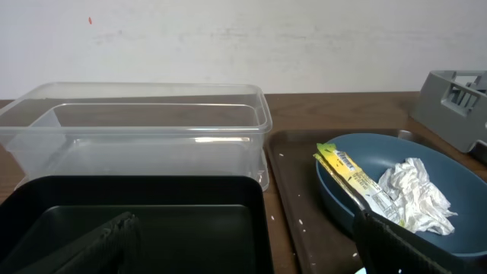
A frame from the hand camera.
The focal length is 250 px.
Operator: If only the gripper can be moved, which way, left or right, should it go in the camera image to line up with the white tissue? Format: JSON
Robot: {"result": "right"}
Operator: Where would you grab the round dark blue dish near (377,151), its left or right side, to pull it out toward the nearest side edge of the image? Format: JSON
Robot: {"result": "right"}
